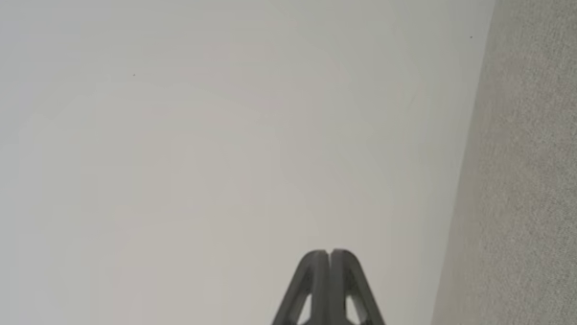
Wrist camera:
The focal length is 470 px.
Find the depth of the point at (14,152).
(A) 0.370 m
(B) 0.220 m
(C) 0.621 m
C
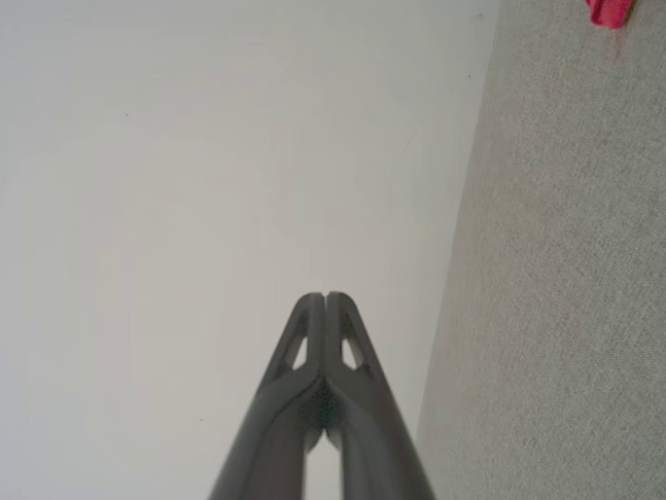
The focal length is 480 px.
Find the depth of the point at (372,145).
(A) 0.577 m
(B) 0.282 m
A
